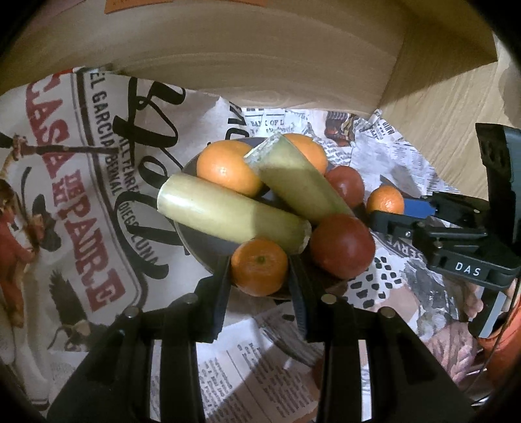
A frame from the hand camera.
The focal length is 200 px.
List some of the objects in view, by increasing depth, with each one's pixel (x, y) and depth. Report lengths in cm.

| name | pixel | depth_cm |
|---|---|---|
| large orange fruit | [259, 266] | 10.5 |
| red tomato | [342, 245] | 12.2 |
| green cylindrical vegetable piece | [206, 207] | 13.2 |
| green cylindrical vegetable piece | [278, 163] | 13.4 |
| dark gray bowl | [207, 249] | 14.2 |
| large orange fruit | [388, 198] | 14.5 |
| large orange fruit | [221, 163] | 15.3 |
| red tomato | [349, 184] | 17.6 |
| large orange fruit | [313, 152] | 17.7 |

